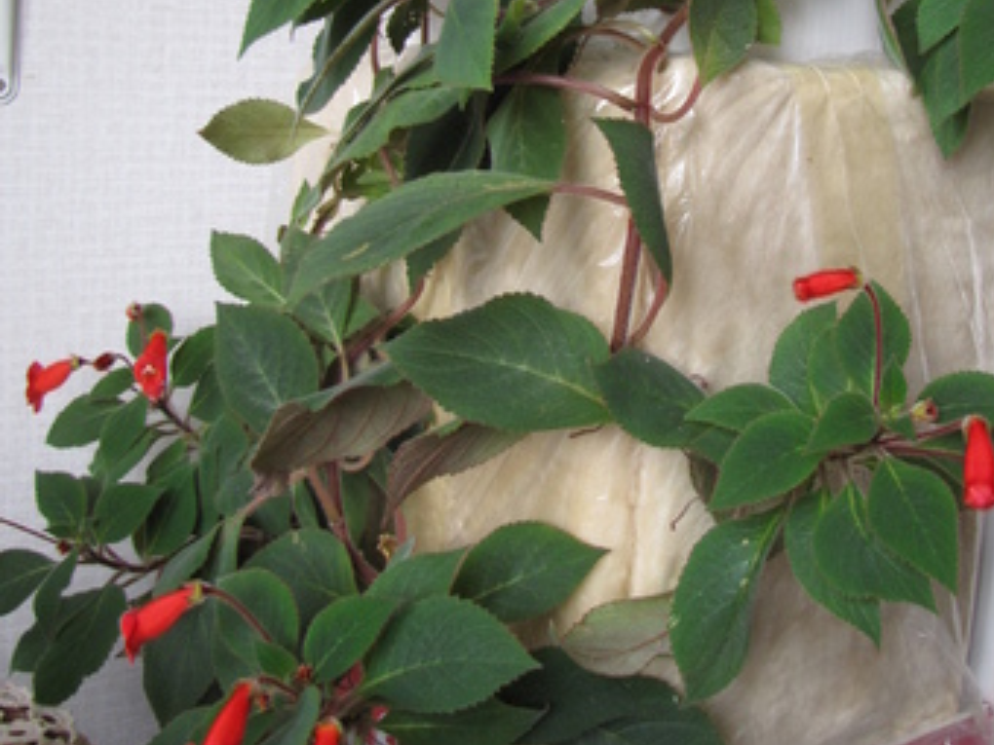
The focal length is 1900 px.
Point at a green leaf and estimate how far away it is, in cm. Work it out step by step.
Pixel: (407, 223)
Edge pixels: (296, 273), (539, 179)
Apparent span = √((539 - 296)² + (273 - 179)²) = 261 px
Physical span ≈ 12.1 cm
Depth = focal length · physical span / apparent span = 1900 · 12.1 / 261 = 88.1 cm
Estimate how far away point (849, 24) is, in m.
1.156
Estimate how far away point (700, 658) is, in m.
0.896
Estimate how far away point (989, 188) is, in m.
1.125
